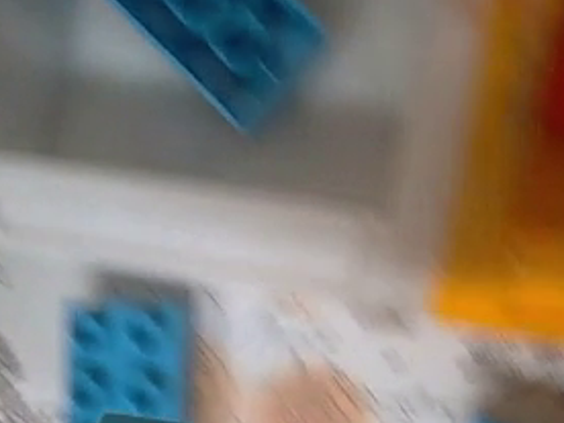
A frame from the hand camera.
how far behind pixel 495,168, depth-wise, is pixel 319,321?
6.6 cm.
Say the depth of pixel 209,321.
22.1 cm.
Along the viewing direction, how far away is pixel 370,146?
21.7 cm.
